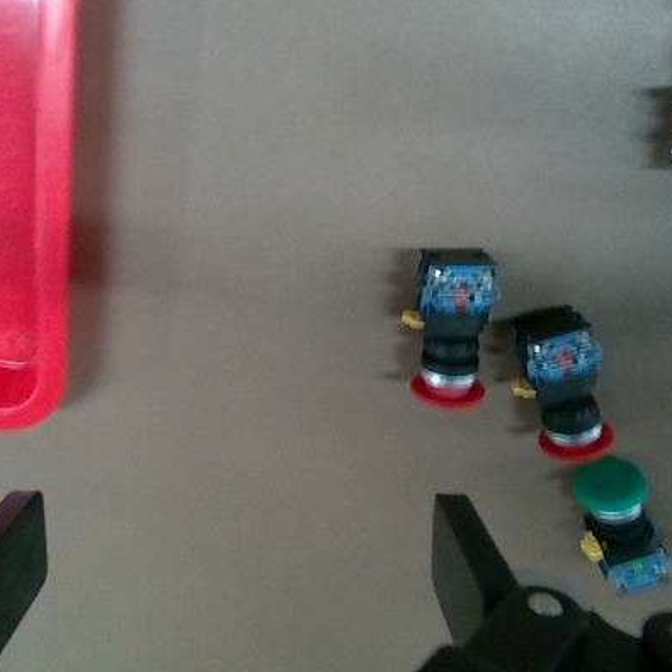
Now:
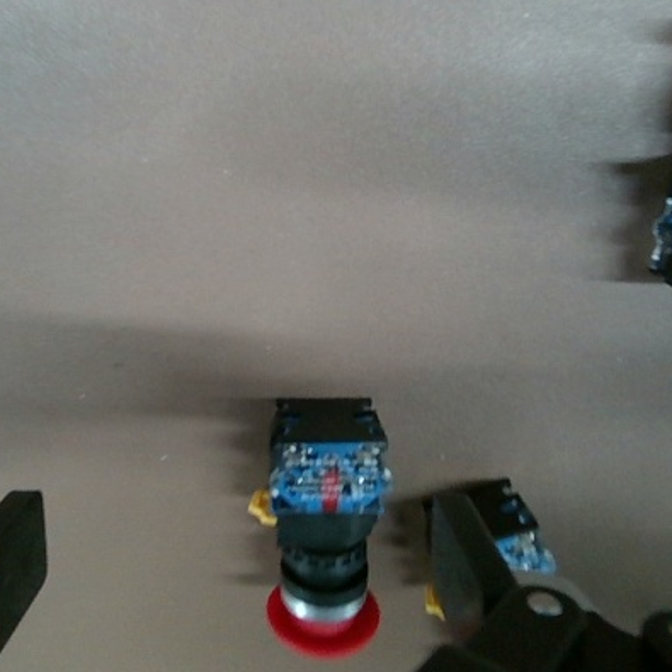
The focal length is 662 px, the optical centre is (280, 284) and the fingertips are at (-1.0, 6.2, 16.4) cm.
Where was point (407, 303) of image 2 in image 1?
[508, 184]
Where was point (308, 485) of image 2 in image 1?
[447, 295]
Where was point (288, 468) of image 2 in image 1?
[435, 284]
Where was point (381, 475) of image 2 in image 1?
[493, 289]
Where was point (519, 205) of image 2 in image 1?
[584, 118]
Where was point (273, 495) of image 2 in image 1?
[424, 304]
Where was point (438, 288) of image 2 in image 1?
[528, 174]
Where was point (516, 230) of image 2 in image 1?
[582, 135]
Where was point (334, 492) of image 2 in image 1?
[463, 299]
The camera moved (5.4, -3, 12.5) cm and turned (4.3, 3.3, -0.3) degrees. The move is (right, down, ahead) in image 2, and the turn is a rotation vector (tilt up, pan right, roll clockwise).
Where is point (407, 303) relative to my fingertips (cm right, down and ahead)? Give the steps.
Same point in image 1: (508, 184)
Lens distortion: small
Without the rotation = (508, 184) rotated by (-4.3, -3.3, 0.3) degrees = (465, 237)
Disparity in y = 237 - 303 = -66 px
Pixels from centre = 237 - 284 = -47 px
Depth = (focal length × move down - pixels from centre × move ahead) / disparity = (662 × (-3) - (-47) × 12.5) / (-66) = (-1986 - (-587.5)) / (-66) = -1398.5 / (-66) = 21.2 cm
Right of the camera = (x - centre x) × depth / focal length = (407 - 280) × 21.2 / 662 = 4.1 cm
Down from the camera = (y - centre y) × depth / focal length = (303 - 284) × 21.2 / 662 = 0.6 cm
From the fingertips = (right, down, depth) - fingertips = (4.1, 0.6, 21.2) - (-1.0, 6.2, 16.4) = (5.1, -5.6, 4.8) cm
Between the fingers? no
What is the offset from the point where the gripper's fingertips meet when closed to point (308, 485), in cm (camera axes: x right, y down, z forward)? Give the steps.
Same point in image 1: (447, 295)
Lens distortion: small
Without the rotation = (447, 295) rotated by (-4.3, -3.3, 0.3) degrees = (407, 345)
Disparity in y = 345 - 485 = -140 px
Pixels from centre = 345 - 284 = 61 px
Depth = (focal length × move down - pixels from centre × move ahead) / disparity = (662 × (-3) - 61 × 12.5) / (-140) = (-1986 - 762.5) / (-140) = -2748.5 / (-140) = 19.6 cm
Right of the camera = (x - centre x) × depth / focal length = (308 - 280) × 19.6 / 662 = 0.8 cm
Down from the camera = (y - centre y) × depth / focal length = (485 - 284) × 19.6 / 662 = 6.0 cm
From the fingertips = (right, down, depth) - fingertips = (0.8, 6.0, 19.6) - (-1.0, 6.2, 16.4) = (1.8, -0.2, 3.2) cm
Between the fingers? no
